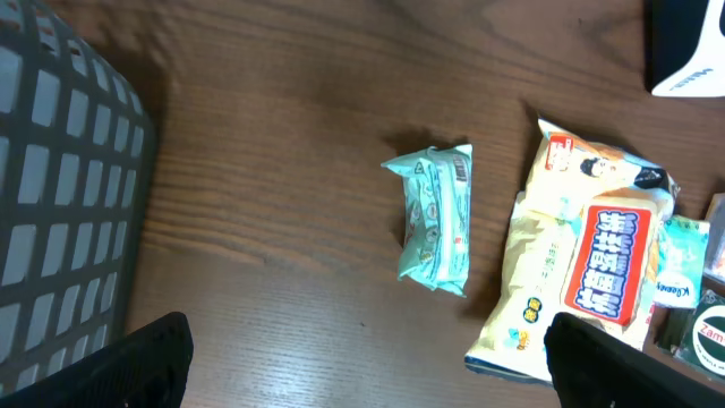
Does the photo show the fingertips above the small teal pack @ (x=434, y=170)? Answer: No
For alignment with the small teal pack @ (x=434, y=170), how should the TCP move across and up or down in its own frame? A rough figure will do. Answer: Right by 2 inches and down by 1 inch
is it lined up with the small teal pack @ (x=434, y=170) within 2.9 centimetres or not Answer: No
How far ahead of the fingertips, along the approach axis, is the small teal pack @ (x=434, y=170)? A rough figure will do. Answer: Approximately 8 inches
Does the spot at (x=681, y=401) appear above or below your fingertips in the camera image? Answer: Below
